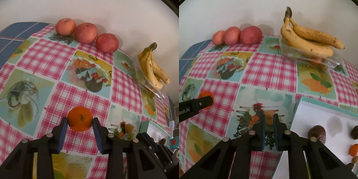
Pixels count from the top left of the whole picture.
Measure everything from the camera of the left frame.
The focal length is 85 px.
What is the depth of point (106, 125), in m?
0.166
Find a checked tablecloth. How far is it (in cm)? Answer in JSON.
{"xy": [44, 59], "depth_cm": 17.8}
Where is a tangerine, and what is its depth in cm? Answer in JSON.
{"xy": [80, 118], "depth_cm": 10.9}
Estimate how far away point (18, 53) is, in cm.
16.7
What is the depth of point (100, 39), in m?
0.210
